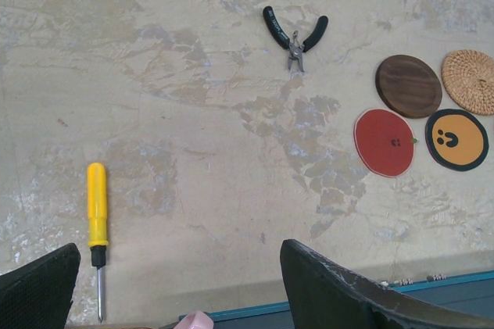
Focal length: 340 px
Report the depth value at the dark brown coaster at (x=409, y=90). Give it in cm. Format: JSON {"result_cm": 42.0}
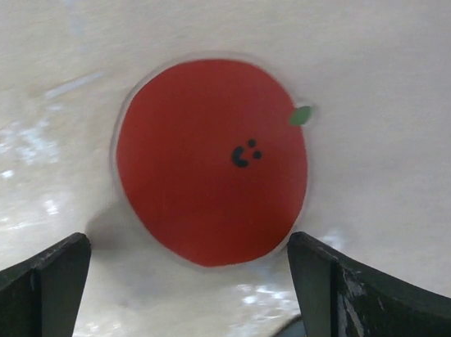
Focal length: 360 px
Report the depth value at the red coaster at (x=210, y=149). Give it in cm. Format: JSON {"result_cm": 14.2}
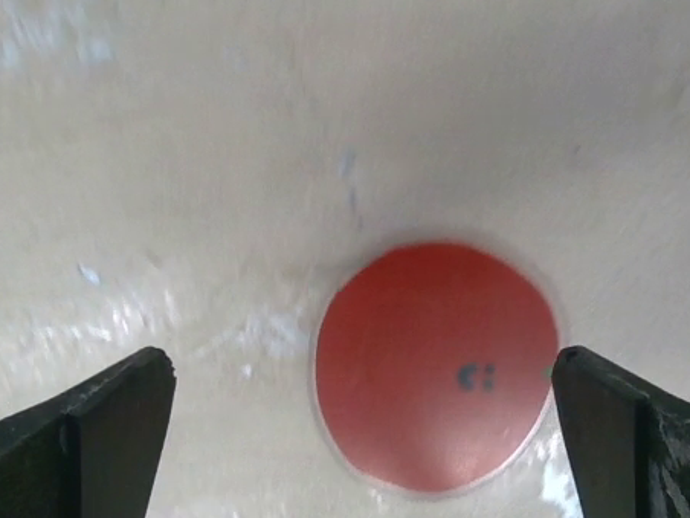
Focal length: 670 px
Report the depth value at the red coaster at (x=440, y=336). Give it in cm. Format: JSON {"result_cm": 21.3}
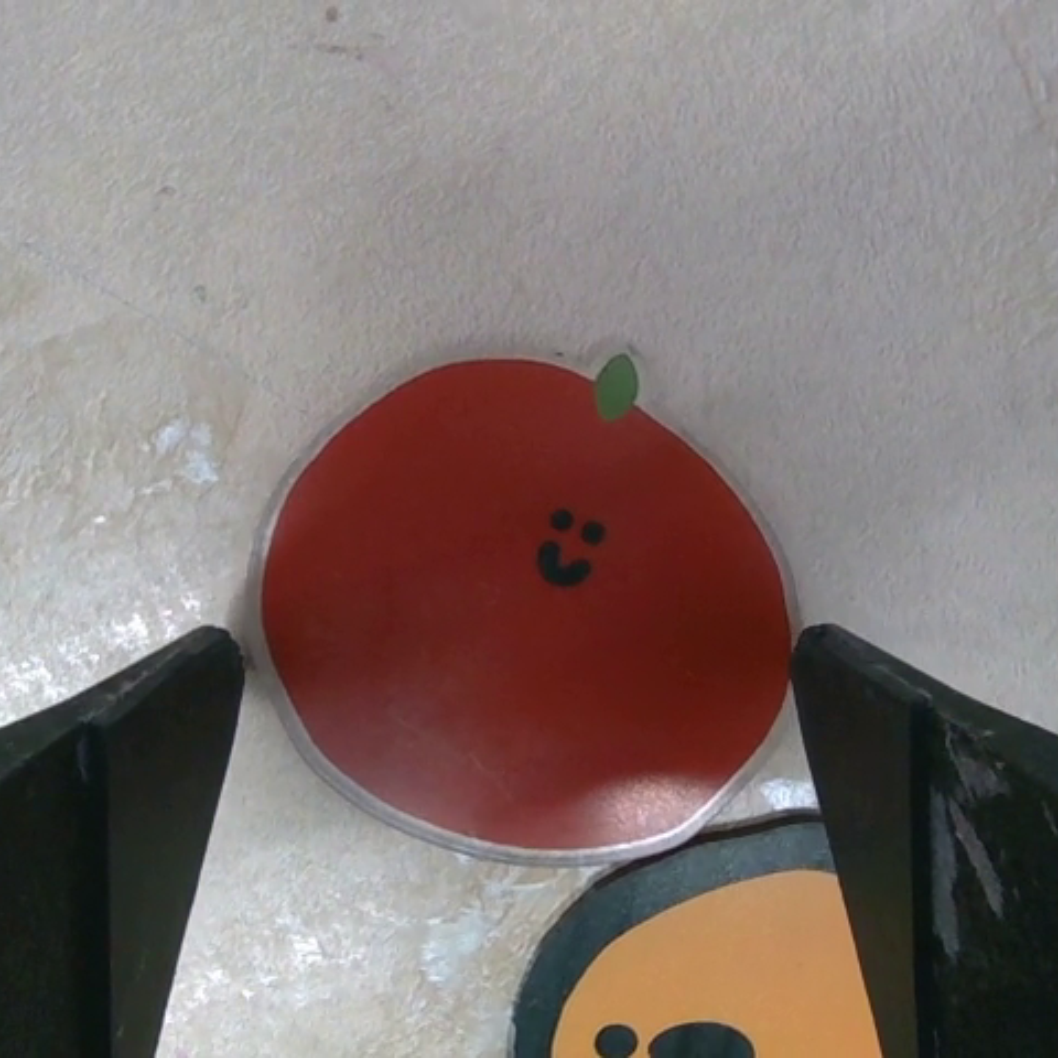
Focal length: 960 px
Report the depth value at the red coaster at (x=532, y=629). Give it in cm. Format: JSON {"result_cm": 14.8}
